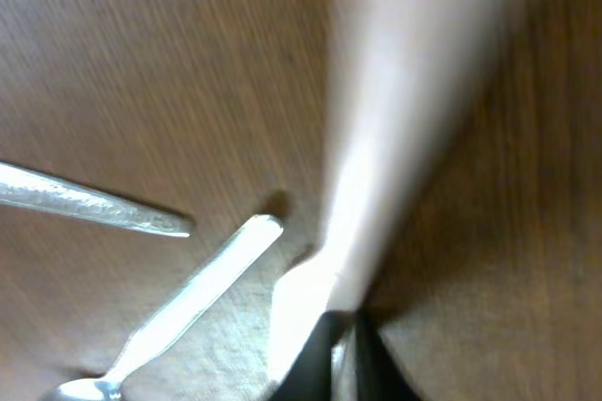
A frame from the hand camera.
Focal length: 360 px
**Which side border of the image, right or left, has less space between it and the metal utensil handle seen at (154, 338)? Return JSON.**
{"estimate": "left"}

**If the image were mirrored left to right before planning, on which side, left or right, would the metal utensil handle seen at (154, 338) appear? Return JSON.**
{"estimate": "right"}

**Suppose the thin metal utensil seen at (23, 188) were carried across to the other side of the gripper. Would the gripper then be to the left of it, as the camera sees it? Return JSON.**
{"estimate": "yes"}

